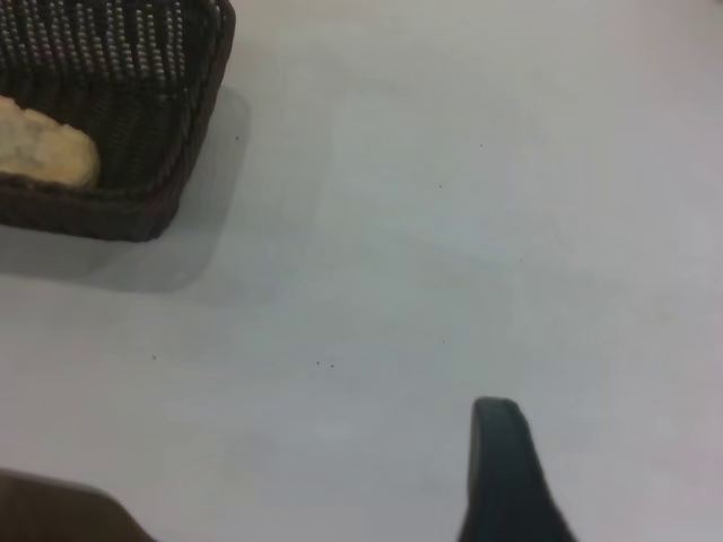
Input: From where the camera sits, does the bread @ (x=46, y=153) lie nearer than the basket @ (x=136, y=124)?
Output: yes
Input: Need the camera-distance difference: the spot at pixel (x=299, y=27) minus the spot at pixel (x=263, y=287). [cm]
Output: 14.3
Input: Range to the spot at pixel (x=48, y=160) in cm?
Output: 46.8
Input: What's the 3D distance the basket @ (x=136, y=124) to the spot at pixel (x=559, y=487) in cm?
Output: 40.6
